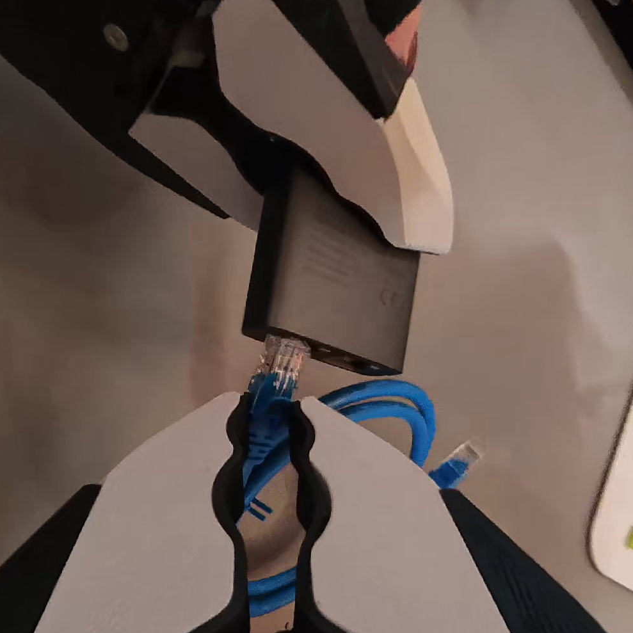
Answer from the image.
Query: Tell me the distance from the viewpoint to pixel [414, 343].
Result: 30.6 centimetres
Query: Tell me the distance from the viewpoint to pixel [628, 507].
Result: 37.8 centimetres
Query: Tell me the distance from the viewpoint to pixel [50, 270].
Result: 21.5 centimetres
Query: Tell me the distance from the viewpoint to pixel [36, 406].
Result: 20.1 centimetres
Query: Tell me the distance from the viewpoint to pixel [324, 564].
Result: 7.2 centimetres
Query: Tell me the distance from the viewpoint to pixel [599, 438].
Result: 37.8 centimetres
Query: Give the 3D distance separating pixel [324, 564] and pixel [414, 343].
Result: 24.0 centimetres
